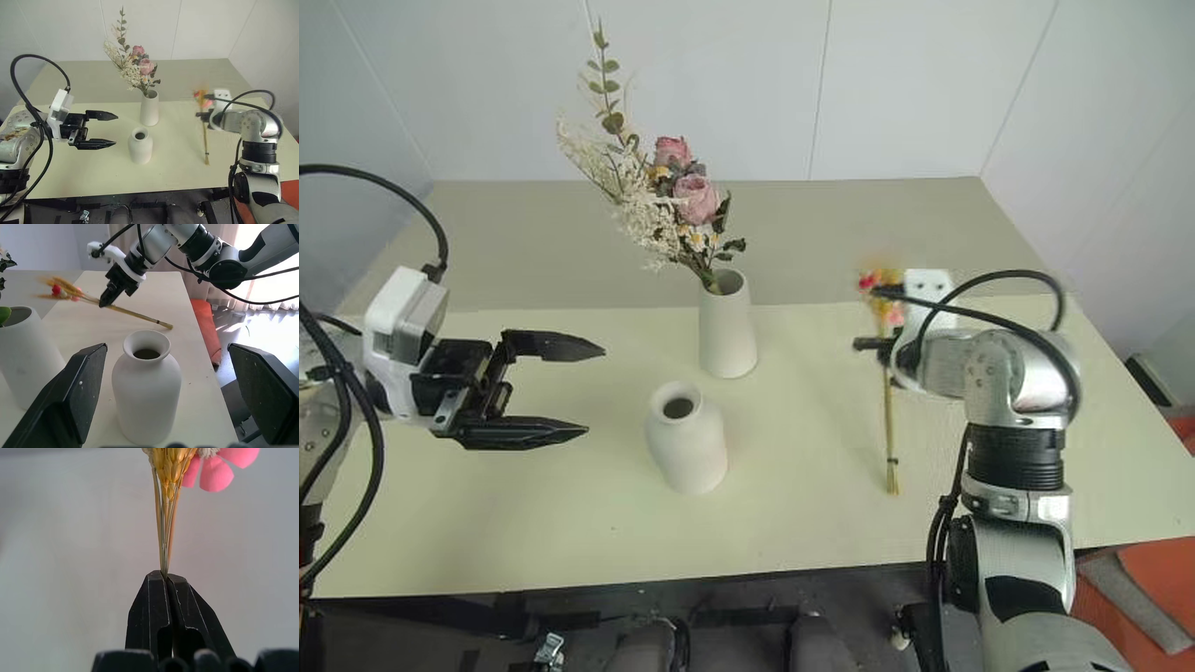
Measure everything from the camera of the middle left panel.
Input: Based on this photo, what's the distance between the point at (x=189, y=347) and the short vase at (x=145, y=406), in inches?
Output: 8 inches
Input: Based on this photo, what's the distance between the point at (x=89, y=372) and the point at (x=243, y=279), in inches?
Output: 14 inches
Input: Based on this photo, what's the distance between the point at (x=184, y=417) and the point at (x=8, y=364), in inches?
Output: 9 inches
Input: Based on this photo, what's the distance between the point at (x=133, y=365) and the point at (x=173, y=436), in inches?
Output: 5 inches
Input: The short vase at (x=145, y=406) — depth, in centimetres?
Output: 18 centimetres
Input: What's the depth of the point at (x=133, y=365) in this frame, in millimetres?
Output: 175 millimetres
